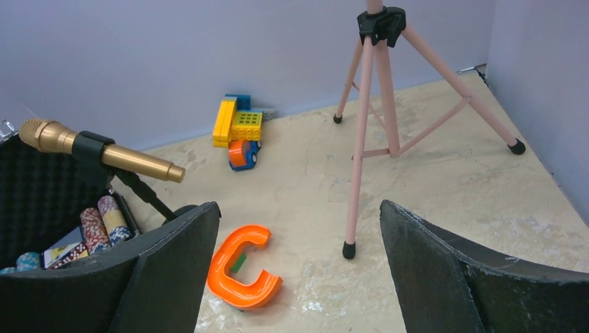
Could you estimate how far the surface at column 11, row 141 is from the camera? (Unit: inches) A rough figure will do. 23 in
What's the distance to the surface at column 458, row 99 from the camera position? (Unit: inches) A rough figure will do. 24 in
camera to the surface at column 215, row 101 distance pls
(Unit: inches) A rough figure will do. 31 in
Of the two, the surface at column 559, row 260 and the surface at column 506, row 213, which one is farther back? the surface at column 506, row 213
